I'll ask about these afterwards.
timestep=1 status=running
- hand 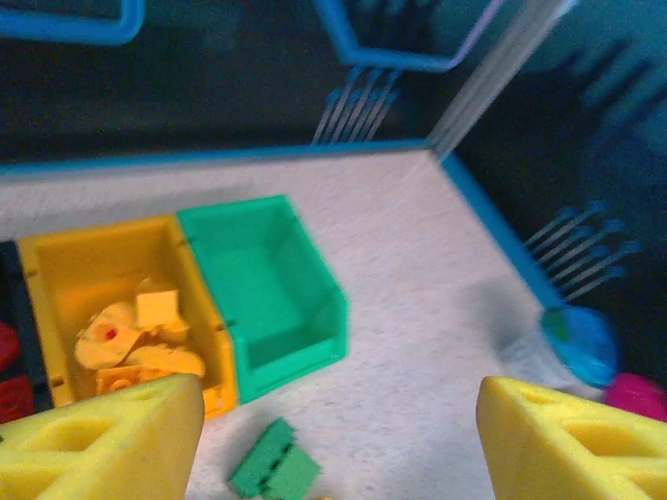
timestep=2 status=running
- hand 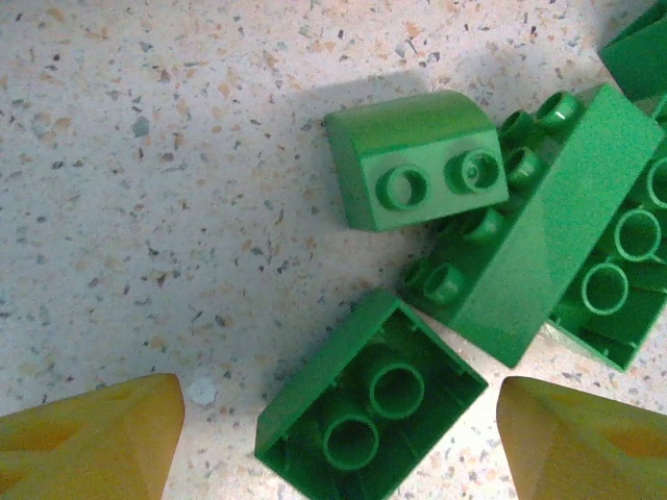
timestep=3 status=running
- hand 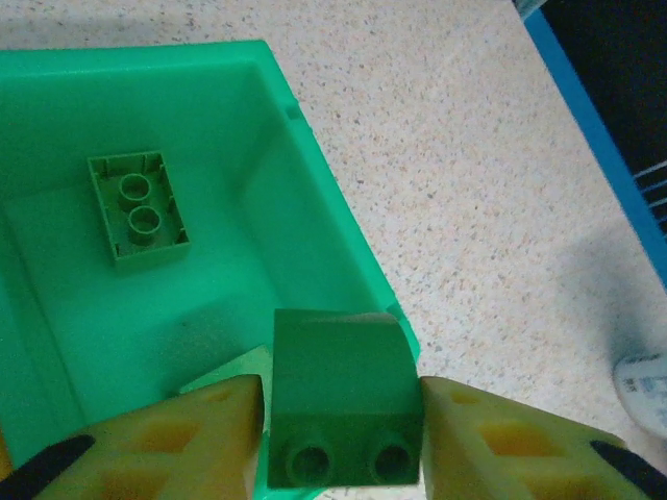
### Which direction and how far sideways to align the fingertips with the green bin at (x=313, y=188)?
0.4in to the left

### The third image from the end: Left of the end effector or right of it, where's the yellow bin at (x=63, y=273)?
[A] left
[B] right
A

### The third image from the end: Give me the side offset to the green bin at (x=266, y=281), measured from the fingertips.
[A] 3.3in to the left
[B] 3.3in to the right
A

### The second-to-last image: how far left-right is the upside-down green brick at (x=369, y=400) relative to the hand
0.3in to the right

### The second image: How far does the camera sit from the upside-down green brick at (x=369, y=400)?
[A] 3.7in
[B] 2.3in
A

